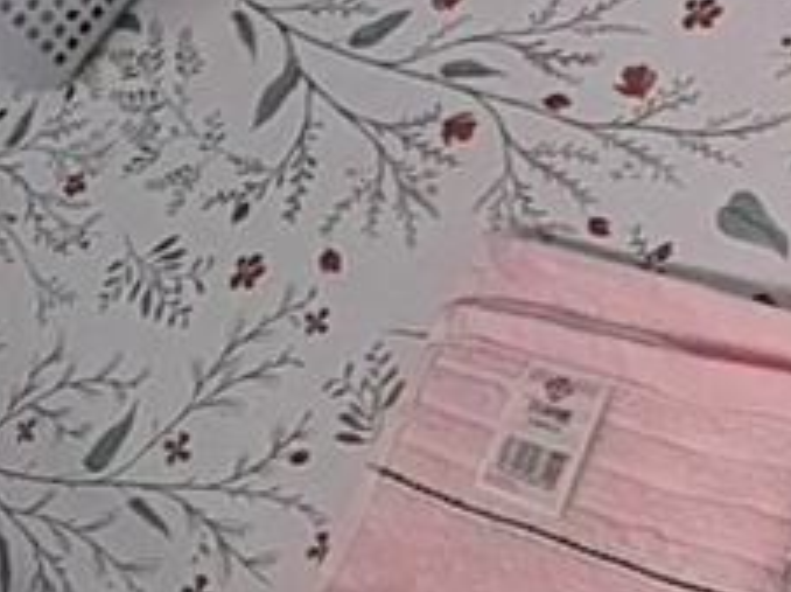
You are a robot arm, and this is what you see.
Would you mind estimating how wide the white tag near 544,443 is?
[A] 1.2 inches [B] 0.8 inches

A

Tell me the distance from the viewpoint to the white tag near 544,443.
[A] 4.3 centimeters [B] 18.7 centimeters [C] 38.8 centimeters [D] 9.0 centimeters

C

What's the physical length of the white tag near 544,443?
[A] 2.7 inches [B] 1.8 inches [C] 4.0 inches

B

